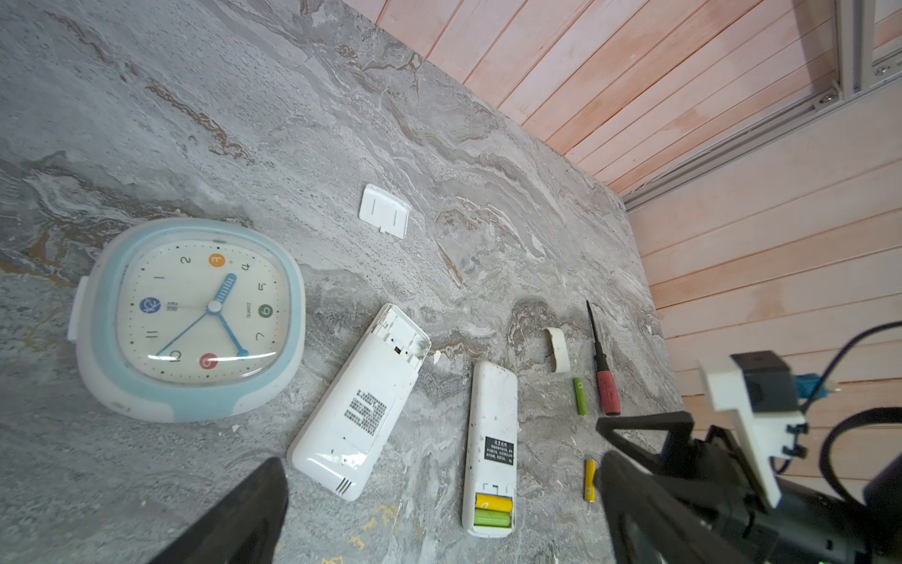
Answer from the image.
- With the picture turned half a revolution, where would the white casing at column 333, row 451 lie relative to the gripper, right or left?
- right
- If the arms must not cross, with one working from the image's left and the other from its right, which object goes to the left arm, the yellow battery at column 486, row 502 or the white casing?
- the white casing
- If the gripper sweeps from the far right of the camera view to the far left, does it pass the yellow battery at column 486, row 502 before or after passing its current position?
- before
